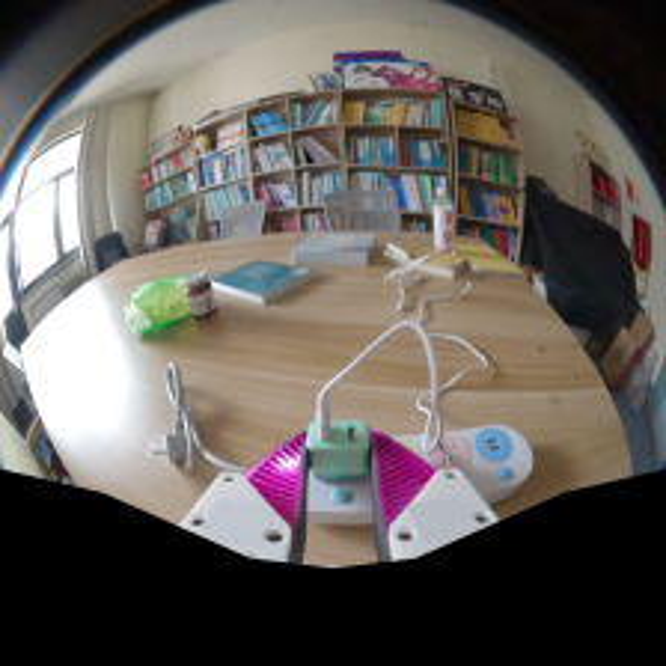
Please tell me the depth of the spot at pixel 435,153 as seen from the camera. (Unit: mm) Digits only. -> 1507
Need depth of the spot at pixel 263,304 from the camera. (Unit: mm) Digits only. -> 517
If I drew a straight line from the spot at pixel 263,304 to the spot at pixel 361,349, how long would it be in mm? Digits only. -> 246
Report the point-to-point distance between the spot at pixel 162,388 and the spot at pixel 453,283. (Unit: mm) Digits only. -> 615
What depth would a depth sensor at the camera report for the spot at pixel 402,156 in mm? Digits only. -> 1589
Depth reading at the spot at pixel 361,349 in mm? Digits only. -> 374
